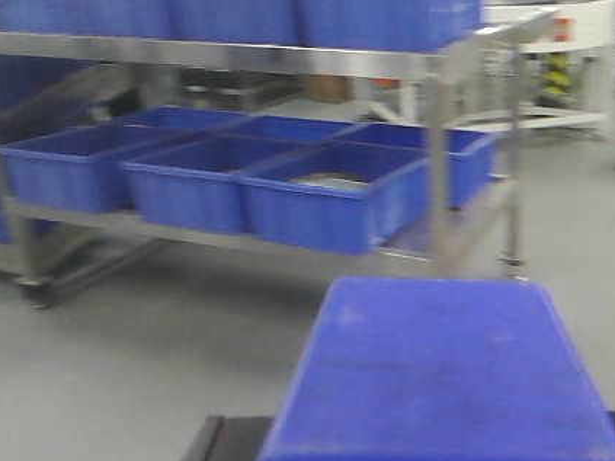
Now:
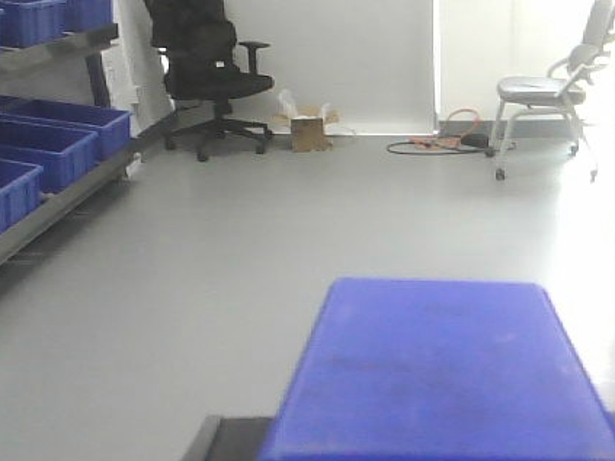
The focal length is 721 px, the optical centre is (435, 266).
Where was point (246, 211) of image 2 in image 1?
hidden
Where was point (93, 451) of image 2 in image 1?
[96, 446]
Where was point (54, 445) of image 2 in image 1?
[57, 441]
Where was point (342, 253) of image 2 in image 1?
hidden
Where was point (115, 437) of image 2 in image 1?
[118, 432]
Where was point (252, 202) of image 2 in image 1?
hidden
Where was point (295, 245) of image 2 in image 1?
hidden
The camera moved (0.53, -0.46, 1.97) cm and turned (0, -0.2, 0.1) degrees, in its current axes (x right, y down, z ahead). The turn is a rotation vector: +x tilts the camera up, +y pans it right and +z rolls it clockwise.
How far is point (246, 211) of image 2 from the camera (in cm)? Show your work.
Match in image 1: hidden, so can't triangulate
Depth by eye ≈ 322.8 cm
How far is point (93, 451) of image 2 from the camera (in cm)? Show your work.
Match in image 1: (96, 446)
Lens distortion: small
With the camera's turn undone = (96, 446) rotated by (0, 0.2, -0.1) degrees = (99, 446)
Shift in x = 99 − 93 = 6 px, too small to triangulate
Depth by eye ≈ 172.0 cm
